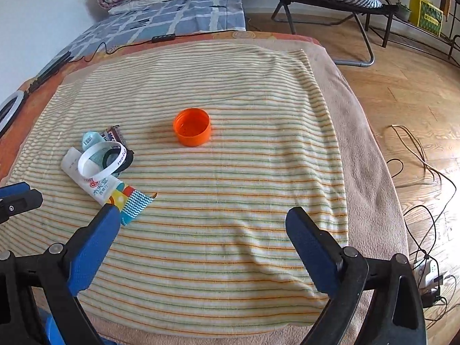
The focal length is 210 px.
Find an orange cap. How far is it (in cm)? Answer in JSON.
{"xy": [192, 126], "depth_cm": 27.3}
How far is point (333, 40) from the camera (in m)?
1.037
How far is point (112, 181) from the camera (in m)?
0.228
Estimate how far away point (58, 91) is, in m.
0.449
